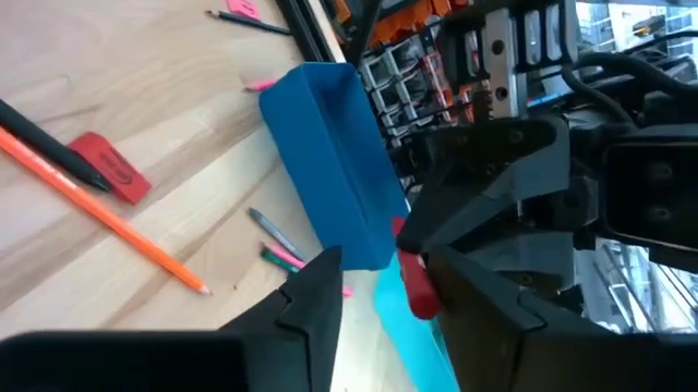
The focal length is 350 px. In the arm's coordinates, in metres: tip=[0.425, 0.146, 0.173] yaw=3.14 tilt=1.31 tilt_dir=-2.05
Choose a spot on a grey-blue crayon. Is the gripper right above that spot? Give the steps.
Grey-blue crayon: pixel (263, 221)
Spot straight below the gripper: (65, 342)
Offset right in the image ≈ 0.113 m
Offset up in the image ≈ 0.141 m
Image right, in the arm's axes = (cos(yaw), sin(yaw)) = (cos(3.14), sin(3.14)) = (-1.000, 0.002)
Image up, in the arm's axes = (-sin(yaw), cos(yaw)) = (-0.002, -1.000)
Move = offset right * image right + offset up * image up = 0.113 * (-1.000, 0.002) + 0.141 * (-0.002, -1.000) = (-0.113, -0.141) m
Target = tip + move = (0.425, 0.146) + (-0.113, -0.141) = (0.312, 0.005) m
Distance to move = sqrt((-0.113)^2 + (-0.141)^2) = 0.181 m
Lined up (within 0.02 m)? 0.181 >= 0.02, so no
